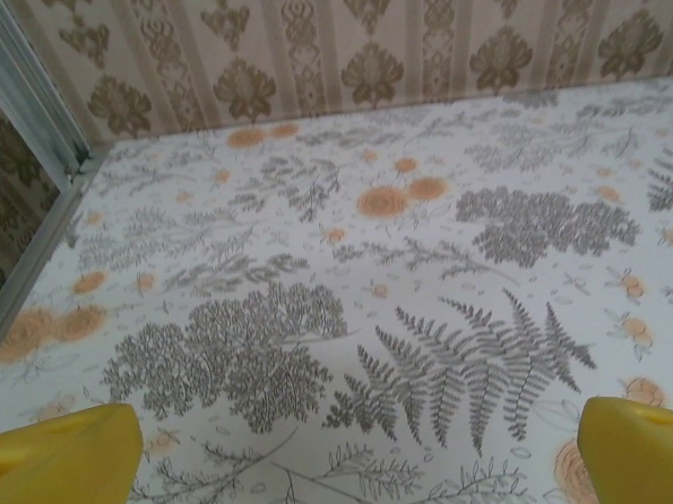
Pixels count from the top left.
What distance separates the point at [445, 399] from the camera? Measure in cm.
Somewhere near 24.2 centimeters.

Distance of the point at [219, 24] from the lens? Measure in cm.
I'd estimate 44.6 centimeters.

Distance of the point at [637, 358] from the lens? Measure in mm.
The depth is 244 millimeters.

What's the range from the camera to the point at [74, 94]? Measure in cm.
Around 48.9 centimeters.

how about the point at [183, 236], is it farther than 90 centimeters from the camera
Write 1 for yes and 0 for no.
0

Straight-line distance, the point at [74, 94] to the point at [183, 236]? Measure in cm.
25.8 centimeters

